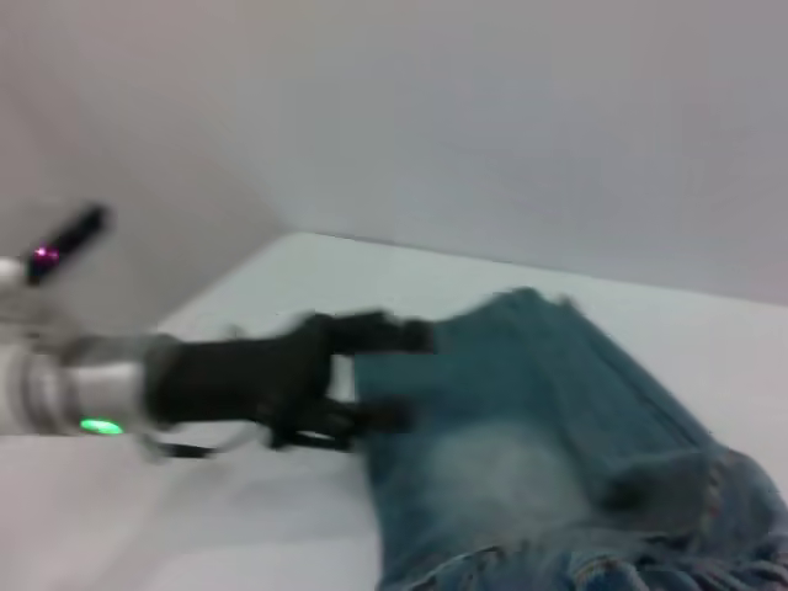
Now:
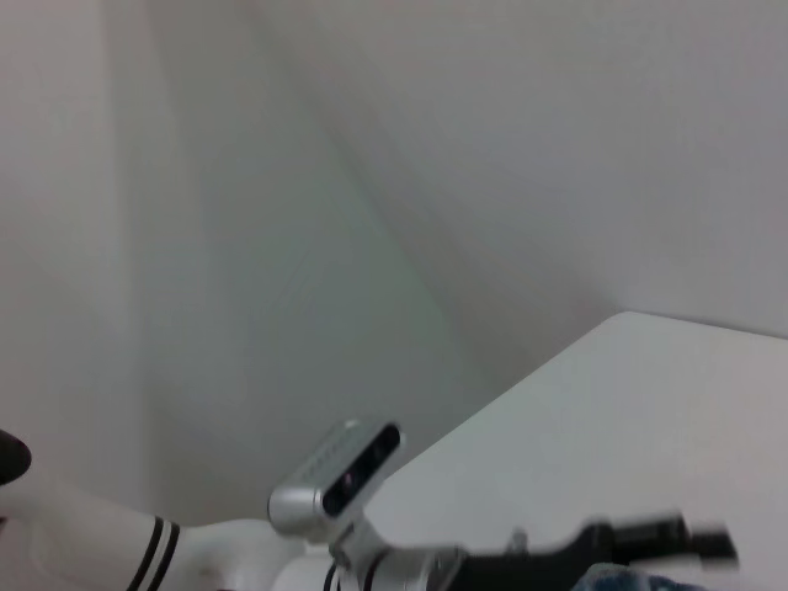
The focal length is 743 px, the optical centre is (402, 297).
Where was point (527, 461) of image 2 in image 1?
hidden
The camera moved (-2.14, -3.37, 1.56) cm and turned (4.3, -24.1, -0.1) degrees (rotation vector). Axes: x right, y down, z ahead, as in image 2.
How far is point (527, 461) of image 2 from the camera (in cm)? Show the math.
Match in image 1: hidden, so can't triangulate
Estimated depth ≈ 76.5 cm
